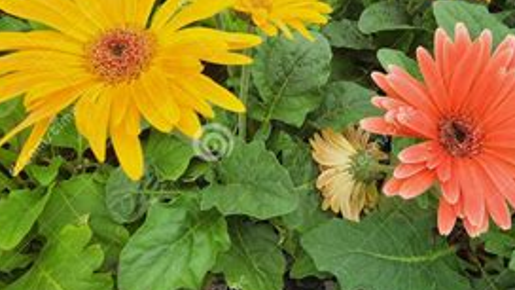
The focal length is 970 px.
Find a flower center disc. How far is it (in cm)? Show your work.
Location: (122, 55)
Edges: (91, 67), (154, 42)
Apparent span = sqrt((154 - 91)^2 + (67 - 42)^2) = 68 px
Real span ≈ 2.3 cm
Distance from the camera = focal length * real span / apparent span = 970 * 2.3 / 68 = 32.8 cm
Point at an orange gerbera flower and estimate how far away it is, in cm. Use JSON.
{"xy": [478, 133], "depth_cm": 33.0}
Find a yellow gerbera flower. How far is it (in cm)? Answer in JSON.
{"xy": [106, 54], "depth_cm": 34.0}
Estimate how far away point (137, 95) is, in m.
0.325
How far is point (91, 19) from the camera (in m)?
0.354
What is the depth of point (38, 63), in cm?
33.1
